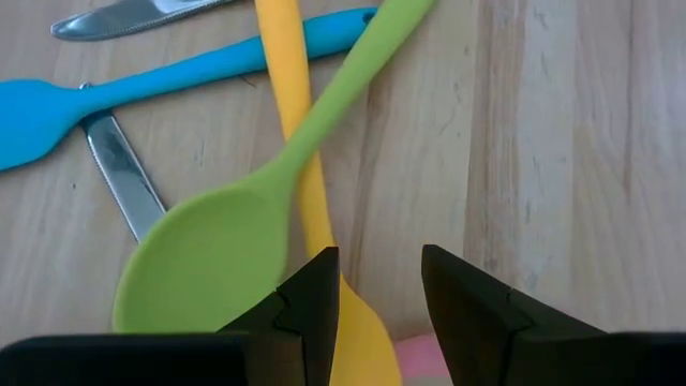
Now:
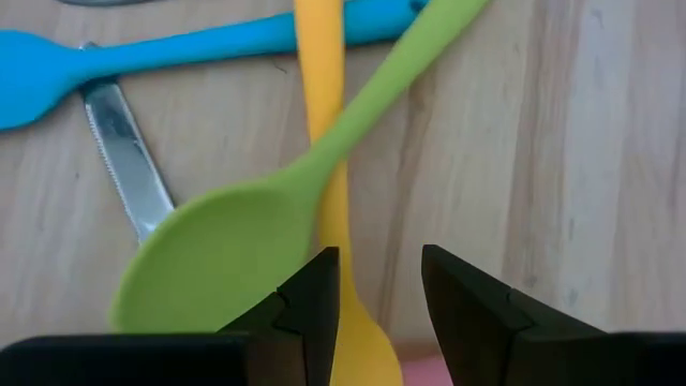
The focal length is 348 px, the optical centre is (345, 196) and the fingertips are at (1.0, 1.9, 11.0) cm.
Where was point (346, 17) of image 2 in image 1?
[306, 33]
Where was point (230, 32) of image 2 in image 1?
[205, 58]
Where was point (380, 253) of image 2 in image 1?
[347, 242]
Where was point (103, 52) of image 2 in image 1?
[97, 89]
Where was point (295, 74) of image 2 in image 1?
[263, 86]
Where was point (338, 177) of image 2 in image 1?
[311, 171]
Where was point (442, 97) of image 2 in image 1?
[397, 97]
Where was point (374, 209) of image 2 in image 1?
[339, 204]
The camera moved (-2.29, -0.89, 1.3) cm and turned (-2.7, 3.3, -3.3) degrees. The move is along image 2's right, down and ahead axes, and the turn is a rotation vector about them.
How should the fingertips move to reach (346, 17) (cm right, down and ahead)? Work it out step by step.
In image 1: (306, 33)
Lens distortion: small
With the camera's turn undone = (306, 33) rotated by (2.7, -3.3, 3.3) degrees = (295, 9)
Shift in x = 295 − 346 = -51 px
Pixels from centre = 295 − 345 = -50 px
Depth = (focal length × move right − pixels from centre × move ahead) ÷ shift = (348 × (-2.29) − (-50) × 1.3) ÷ (-51) = (-796.92 − (-65)) ÷ (-51) = -731.92 ÷ (-51) = 14.4 cm
Right of the camera = (x − centre x) × depth ÷ focal length = (346 − 345) × 14.4 ÷ 348 = 0.0 cm
Down from the camera = (y − centre y) × depth ÷ focal length = (17 − 196) × 14.4 ÷ 348 = -7.4 cm
From the fingertips = (right, down, depth) − fingertips = (0.0, -7.4, 14.4) − (1.0, 1.9, 11.0) = (-1.0, -9.3, 3.4) cm
If I closed now, would that point be between the fingertips? no
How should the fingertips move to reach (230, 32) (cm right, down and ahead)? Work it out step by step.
In image 1: (205, 58)
Lens distortion: small
With the camera's turn undone = (205, 58) rotated by (2.7, -3.3, 3.3) degrees = (187, 26)
Shift in x = 187 − 230 = -43 px
Pixels from centre = 187 − 345 = -158 px
Depth = (focal length × move right − pixels from centre × move ahead) ÷ shift = (348 × (-2.29) − (-158) × 1.3) ÷ (-43) = (-796.92 − (-205.4)) ÷ (-43) = -591.52 ÷ (-43) = 13.8 cm
Right of the camera = (x − centre x) × depth ÷ focal length = (230 − 345) × 13.8 ÷ 348 = -4.6 cm
Down from the camera = (y − centre y) × depth ÷ focal length = (32 − 196) × 13.8 ÷ 348 = -6.5 cm
From the fingertips = (right, down, depth) − fingertips = (-4.6, -6.5, 13.8) − (1.0, 1.9, 11.0) = (-5.6, -8.4, 2.8) cm
If I closed now, would that point be between the fingertips? no
